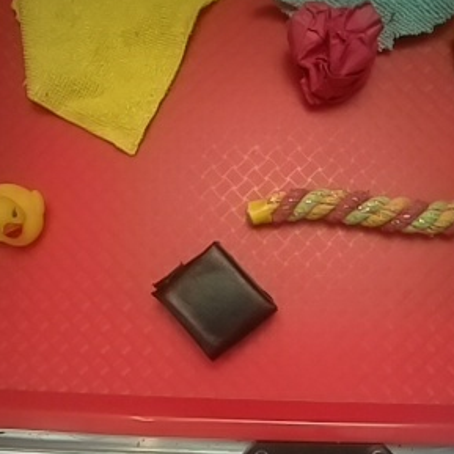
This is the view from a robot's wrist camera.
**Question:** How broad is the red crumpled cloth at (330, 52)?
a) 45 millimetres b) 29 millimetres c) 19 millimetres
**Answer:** a

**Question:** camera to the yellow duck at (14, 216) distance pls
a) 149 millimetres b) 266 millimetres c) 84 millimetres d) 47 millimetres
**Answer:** b

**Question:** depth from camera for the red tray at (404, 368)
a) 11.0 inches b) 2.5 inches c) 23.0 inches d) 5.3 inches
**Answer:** a

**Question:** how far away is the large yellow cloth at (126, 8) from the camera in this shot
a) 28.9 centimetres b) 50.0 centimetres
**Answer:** a

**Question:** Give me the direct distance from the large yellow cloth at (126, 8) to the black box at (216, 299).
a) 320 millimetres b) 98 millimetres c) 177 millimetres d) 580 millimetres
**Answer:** c

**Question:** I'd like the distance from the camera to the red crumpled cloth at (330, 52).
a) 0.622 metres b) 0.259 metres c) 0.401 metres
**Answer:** b

